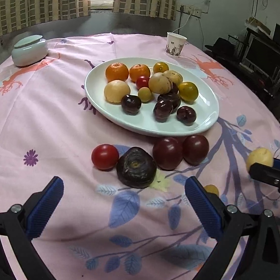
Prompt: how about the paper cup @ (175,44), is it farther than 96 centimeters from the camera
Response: no

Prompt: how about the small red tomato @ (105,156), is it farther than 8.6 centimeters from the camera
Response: yes

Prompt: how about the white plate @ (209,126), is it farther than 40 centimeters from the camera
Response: no

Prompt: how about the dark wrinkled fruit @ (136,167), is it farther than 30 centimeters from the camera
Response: no

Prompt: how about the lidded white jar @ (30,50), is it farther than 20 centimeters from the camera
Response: yes

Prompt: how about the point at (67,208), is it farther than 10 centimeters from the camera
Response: yes

